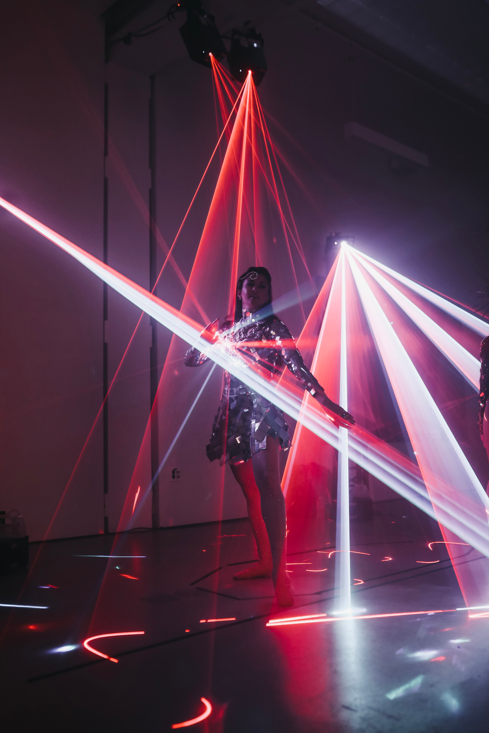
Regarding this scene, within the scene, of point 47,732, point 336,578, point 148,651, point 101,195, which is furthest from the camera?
point 101,195

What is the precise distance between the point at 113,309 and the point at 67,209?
72 cm

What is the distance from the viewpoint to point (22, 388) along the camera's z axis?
3217mm

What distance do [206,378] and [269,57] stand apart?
9.74 feet

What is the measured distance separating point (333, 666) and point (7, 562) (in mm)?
1683

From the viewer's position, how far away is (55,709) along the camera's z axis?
3.82 ft

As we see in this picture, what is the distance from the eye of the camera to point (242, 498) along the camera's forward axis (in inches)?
162

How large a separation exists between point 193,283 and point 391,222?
9.73 feet

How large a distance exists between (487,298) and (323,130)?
324cm

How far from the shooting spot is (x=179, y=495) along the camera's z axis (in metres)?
3.77

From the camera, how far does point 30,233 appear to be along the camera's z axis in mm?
3309

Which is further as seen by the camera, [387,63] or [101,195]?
[387,63]

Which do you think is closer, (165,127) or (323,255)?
(165,127)

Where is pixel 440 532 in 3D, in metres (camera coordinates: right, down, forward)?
(1.24, 1.05, 3.27)

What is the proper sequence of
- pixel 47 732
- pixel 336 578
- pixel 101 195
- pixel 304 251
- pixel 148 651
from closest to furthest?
pixel 47 732 → pixel 148 651 → pixel 336 578 → pixel 101 195 → pixel 304 251

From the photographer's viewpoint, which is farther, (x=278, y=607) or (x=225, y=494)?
(x=225, y=494)

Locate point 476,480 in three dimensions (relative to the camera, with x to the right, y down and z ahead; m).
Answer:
(2.25, 1.10, 5.01)

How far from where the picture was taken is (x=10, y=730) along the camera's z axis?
3.54 ft

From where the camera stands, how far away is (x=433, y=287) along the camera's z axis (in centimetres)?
638

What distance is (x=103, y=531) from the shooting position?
3.42 m

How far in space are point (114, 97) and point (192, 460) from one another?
2708 millimetres

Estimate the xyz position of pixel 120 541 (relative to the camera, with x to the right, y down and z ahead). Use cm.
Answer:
(-76, 107, 316)

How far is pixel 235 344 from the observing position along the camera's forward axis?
7.18 ft
